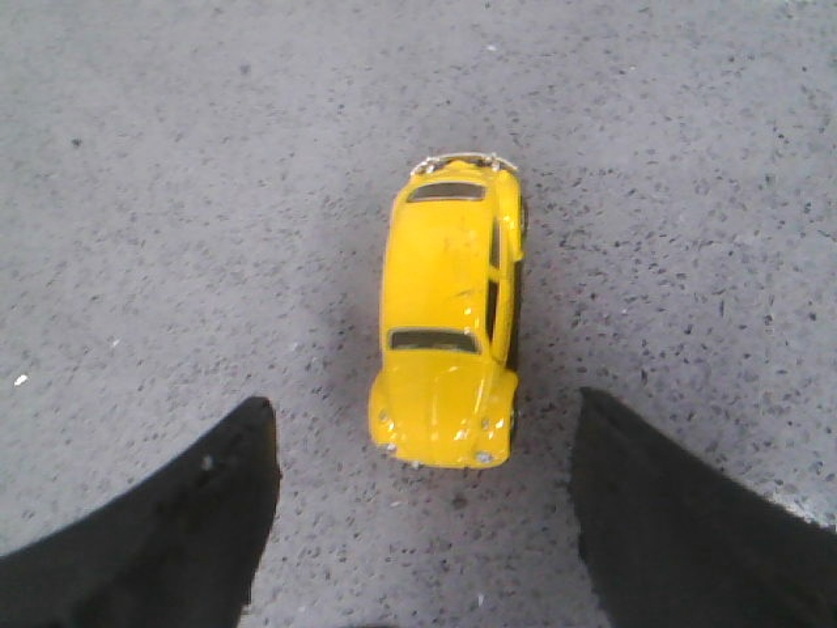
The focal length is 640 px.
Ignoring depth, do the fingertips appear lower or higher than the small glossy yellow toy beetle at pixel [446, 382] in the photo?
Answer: In the photo, the fingertips appear lower than the small glossy yellow toy beetle at pixel [446, 382].
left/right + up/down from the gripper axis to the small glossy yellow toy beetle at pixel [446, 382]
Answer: Move the gripper 1.0 cm right and 2.6 cm down.
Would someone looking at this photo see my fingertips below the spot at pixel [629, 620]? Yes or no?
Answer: No.
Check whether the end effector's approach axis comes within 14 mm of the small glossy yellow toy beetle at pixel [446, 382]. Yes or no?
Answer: No
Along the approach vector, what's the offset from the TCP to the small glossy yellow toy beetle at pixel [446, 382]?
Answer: 7.9 cm more.
